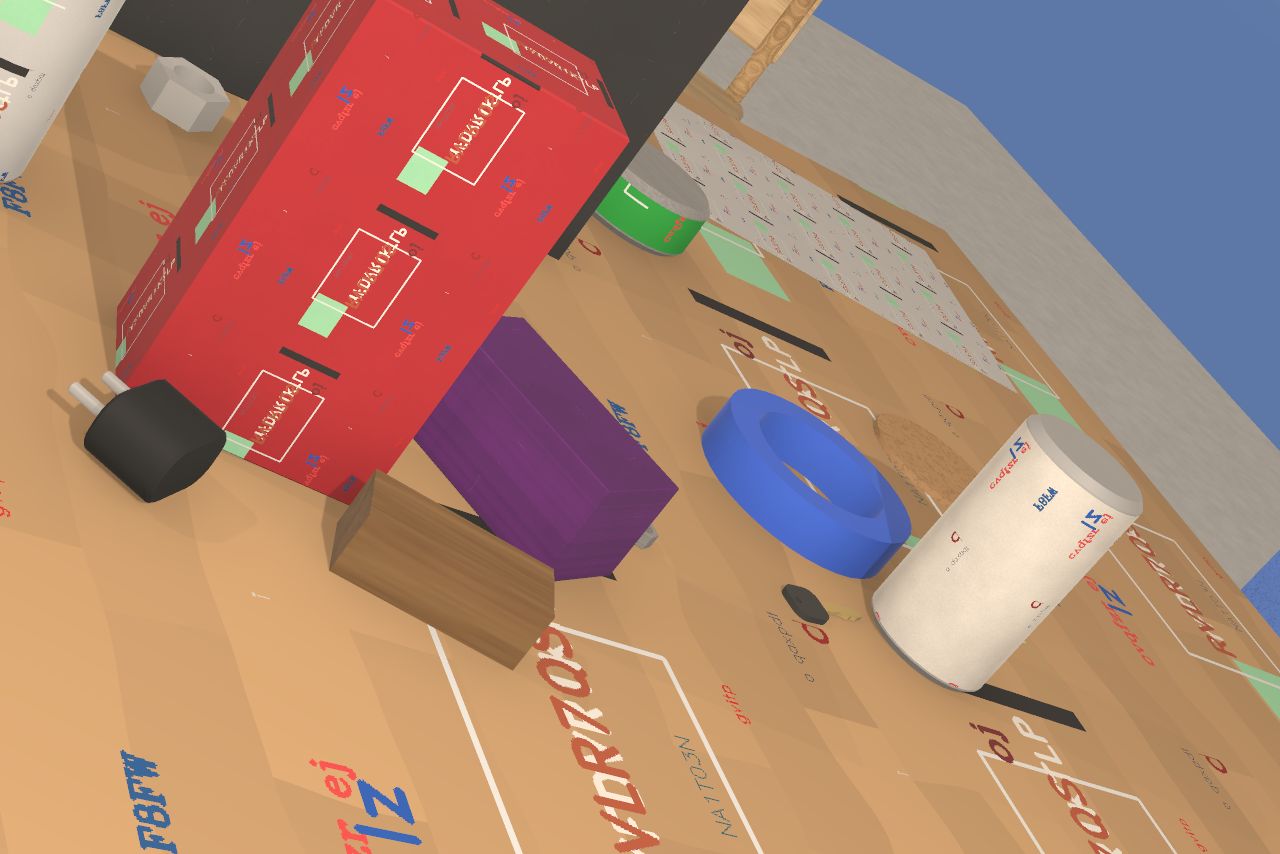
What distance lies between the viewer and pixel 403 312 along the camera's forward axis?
0.68 meters

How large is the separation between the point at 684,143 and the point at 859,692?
62.1 centimetres

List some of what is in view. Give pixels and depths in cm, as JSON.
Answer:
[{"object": "coaster", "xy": [923, 458], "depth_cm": 116.2}]

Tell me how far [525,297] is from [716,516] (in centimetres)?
15.4

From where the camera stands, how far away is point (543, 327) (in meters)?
0.97

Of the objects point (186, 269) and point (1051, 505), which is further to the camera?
point (1051, 505)

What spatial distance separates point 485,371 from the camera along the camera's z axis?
777 mm

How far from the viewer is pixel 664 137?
1.38m

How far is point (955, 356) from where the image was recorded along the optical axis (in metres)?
1.40

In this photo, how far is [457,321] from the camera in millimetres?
689

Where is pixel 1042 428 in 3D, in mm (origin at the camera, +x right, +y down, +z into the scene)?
(179, 1, 895)

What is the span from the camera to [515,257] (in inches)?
26.78

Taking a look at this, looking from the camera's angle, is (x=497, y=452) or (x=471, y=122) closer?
(x=471, y=122)

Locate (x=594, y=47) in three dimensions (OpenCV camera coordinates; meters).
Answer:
(-0.022, -0.187, 0.994)

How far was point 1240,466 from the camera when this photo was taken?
534.7 centimetres

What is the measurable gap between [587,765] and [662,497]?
0.14 m

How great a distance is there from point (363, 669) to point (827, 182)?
99.2cm

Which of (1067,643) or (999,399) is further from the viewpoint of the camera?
(999,399)
